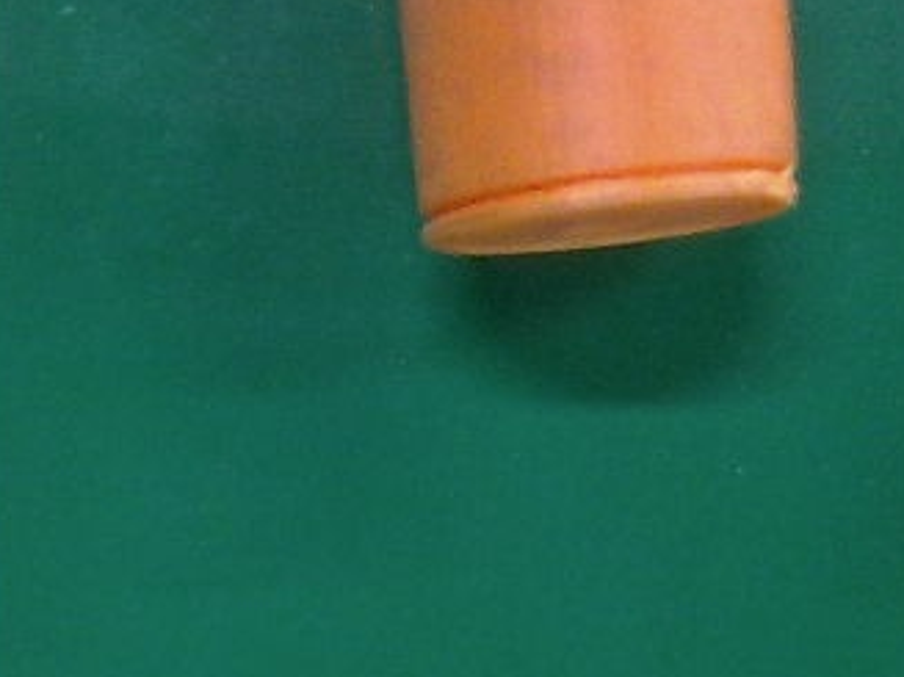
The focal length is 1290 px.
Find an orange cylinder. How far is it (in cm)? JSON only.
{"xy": [595, 1], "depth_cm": 13.7}
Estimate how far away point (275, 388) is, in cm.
17.8
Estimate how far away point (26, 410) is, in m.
0.178
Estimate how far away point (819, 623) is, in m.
0.182
